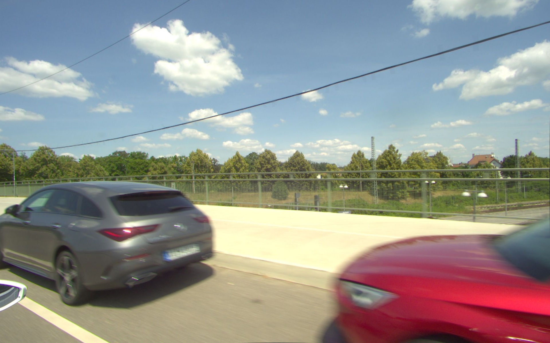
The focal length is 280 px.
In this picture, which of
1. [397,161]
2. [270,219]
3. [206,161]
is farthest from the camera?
[206,161]

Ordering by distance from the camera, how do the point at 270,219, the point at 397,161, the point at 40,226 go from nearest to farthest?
the point at 40,226, the point at 270,219, the point at 397,161

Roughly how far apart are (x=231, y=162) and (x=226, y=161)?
222cm

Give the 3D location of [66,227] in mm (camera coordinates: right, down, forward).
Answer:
(-2523, 598, 3401)

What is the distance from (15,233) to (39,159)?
82.3 metres

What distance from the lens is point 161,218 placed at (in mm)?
3475

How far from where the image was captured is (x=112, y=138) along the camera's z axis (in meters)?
15.7

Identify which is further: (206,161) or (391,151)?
(206,161)

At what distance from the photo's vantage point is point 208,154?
78.5m

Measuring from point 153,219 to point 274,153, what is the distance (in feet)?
248

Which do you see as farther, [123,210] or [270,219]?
[270,219]

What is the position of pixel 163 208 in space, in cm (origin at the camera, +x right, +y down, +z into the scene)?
(-146, 41, 368)

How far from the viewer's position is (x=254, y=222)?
7334 mm

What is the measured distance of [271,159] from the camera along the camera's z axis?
76.9m

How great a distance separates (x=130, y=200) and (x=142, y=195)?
21cm

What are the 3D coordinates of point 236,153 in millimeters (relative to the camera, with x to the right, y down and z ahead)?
(-10657, -6198, 77378)

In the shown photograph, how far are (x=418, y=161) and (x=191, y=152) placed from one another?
60.0 meters

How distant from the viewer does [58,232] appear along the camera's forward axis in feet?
11.3

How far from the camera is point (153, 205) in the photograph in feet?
11.7

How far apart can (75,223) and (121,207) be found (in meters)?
0.61

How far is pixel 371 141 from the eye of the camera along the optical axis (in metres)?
62.3

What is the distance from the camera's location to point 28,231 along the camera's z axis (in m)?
3.98

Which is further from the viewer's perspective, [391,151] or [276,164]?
[276,164]
